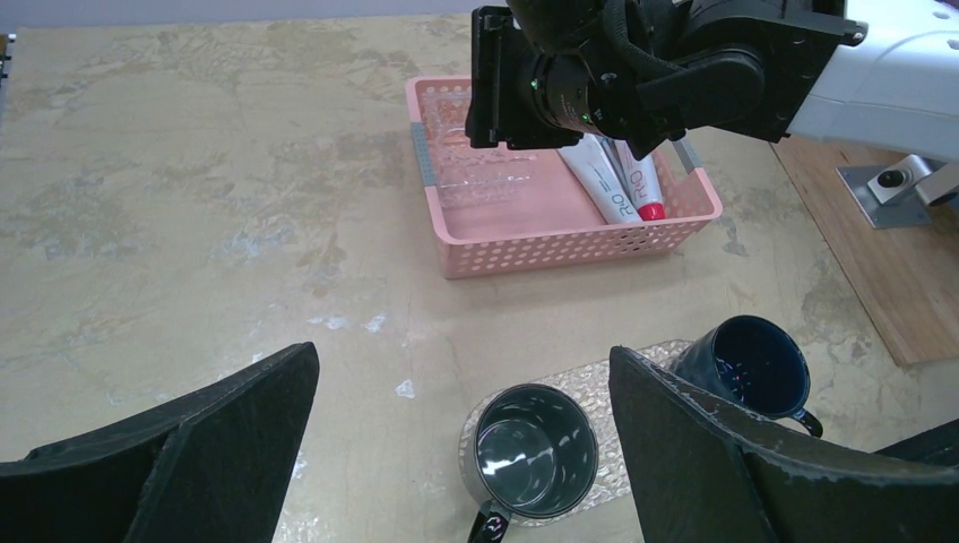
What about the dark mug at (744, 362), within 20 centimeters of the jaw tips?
No
